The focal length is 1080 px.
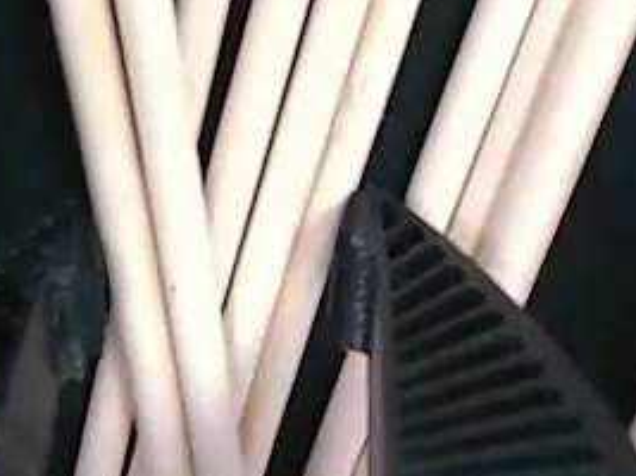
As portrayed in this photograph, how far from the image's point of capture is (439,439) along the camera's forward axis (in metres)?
0.097

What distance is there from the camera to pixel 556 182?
127 mm

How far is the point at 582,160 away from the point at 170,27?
5.0 centimetres

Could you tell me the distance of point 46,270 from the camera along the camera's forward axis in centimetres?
11.3

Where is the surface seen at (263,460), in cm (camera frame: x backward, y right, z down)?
(-14.1, -0.7, 2.8)

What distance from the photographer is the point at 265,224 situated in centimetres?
12.7

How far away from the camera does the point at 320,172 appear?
0.413ft

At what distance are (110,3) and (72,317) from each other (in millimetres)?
35

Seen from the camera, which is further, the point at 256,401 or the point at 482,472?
the point at 256,401

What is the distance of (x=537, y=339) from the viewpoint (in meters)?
0.108

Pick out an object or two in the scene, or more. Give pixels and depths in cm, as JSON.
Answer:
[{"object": "loose pale wooden chopsticks", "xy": [136, 115], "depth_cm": 11.8}]

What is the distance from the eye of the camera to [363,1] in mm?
117

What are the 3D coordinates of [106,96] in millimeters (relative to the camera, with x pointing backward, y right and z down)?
(-116, -23, -15)

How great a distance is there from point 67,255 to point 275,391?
34 millimetres

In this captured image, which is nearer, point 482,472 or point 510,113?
point 482,472

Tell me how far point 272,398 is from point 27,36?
5.4cm

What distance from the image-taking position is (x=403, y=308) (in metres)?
0.112
